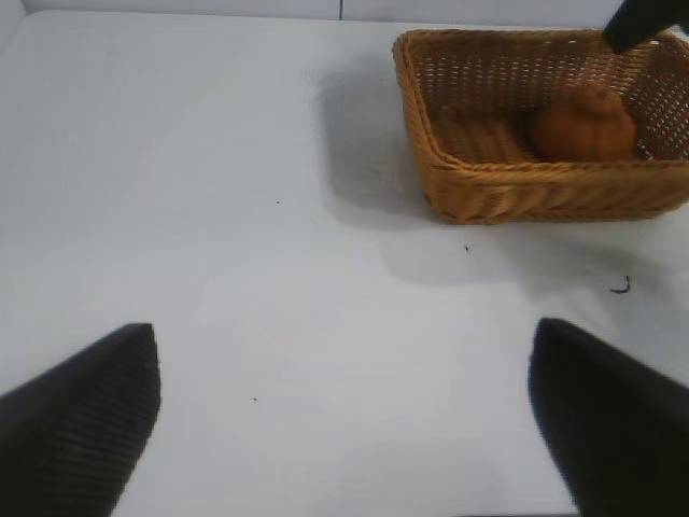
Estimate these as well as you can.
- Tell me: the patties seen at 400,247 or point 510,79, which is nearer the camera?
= No patties visible
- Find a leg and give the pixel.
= Not in frame
- Where in the image do you see the basket, and how far from the camera (in inches)?
= 506,198, 17.0 inches
- Guess how far point 285,330 is from the lens. [inches] Digits only.
= 15.9
